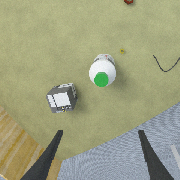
Which of the box at column 62, row 98 and the bottle at column 102, row 70 is at the front, depth-wise?
Answer: Of the box at column 62, row 98 and the bottle at column 102, row 70, the shallower in depth is the bottle.
In this image, which is closer: the spot at pixel column 39, row 9 or the spot at pixel column 100, row 154?
Answer: For the spot at pixel column 39, row 9 versus the spot at pixel column 100, row 154, closer to the camera is the spot at pixel column 39, row 9.
Of the nut at column 122, row 52 and the spot at pixel column 72, row 160, which lies nearer to the camera?
Answer: Of the nut at column 122, row 52 and the spot at pixel column 72, row 160, the camera is closer to the nut at column 122, row 52.
